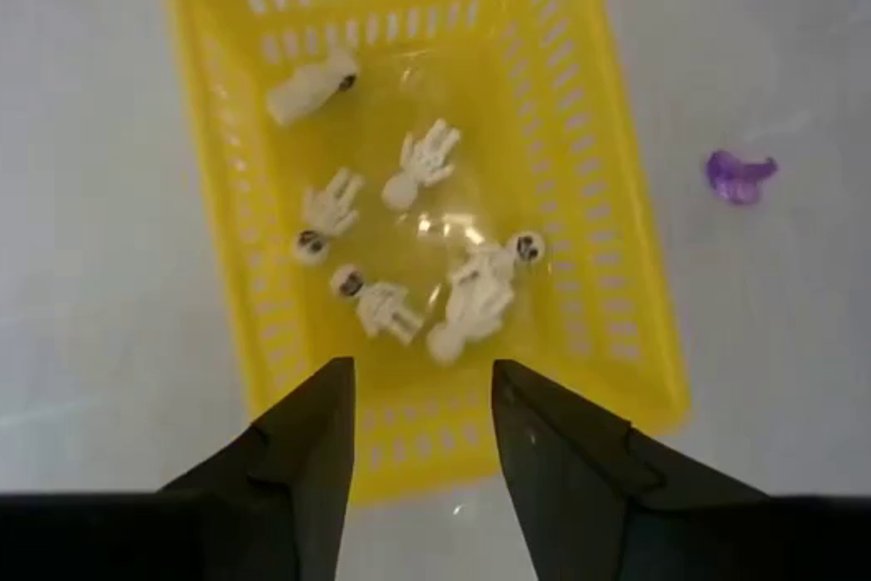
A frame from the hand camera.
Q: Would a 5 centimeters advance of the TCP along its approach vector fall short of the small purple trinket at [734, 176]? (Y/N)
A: Y.
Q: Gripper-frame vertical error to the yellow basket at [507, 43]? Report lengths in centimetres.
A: Jog 7.2 centimeters up.
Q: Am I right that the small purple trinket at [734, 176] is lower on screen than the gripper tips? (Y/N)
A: N.
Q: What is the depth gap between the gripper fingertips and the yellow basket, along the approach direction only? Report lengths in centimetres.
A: 10.5 centimeters or so.
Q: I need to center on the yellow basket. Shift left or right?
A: Looks like right.
